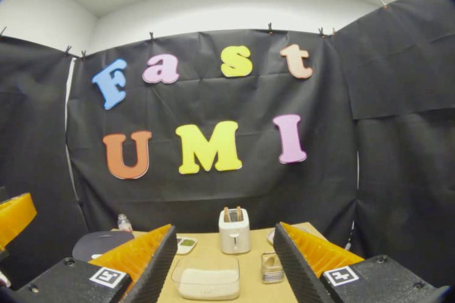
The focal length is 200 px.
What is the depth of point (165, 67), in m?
1.112
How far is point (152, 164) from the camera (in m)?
1.101
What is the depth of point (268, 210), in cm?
107.4
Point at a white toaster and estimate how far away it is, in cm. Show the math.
Location: (234, 231)
Edges: (218, 230), (250, 230)
Apparent size = 250 − 218 = 32 px
Physical size ≈ 12.6 cm
Distance from the camera = focal length × physical size ÷ apparent size = 200 × 12.6 ÷ 32 = 78.8 cm
